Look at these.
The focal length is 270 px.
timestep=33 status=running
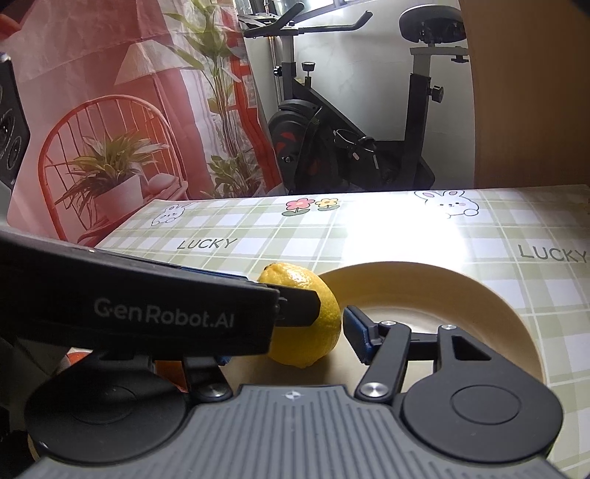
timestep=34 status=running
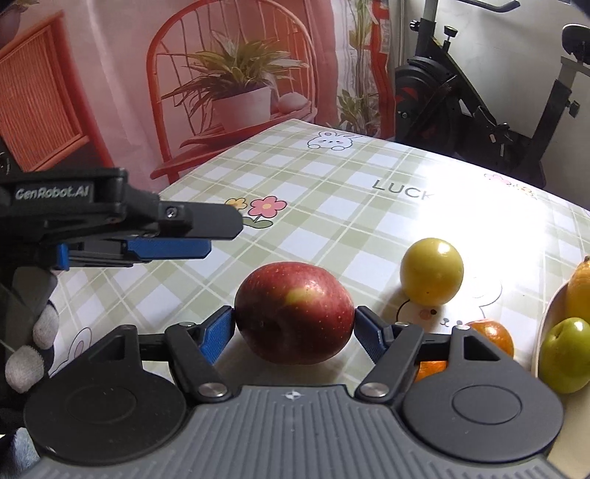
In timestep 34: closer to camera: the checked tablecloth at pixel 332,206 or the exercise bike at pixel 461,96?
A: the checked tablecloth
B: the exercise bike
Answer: A
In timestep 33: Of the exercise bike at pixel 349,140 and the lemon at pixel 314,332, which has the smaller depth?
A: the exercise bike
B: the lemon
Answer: B
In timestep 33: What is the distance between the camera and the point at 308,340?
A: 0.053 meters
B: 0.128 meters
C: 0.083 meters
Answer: B
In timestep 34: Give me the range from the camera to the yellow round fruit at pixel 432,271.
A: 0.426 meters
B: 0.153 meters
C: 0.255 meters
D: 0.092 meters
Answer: B
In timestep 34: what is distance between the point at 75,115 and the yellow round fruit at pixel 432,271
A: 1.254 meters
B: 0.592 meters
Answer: B
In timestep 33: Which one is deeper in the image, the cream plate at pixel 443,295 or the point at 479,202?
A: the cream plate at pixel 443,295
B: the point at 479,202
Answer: B
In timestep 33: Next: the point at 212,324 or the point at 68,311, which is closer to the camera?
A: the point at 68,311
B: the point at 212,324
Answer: A
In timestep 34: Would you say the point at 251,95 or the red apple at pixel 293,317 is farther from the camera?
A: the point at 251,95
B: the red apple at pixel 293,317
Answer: A
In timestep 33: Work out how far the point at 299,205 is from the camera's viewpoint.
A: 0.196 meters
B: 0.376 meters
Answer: B
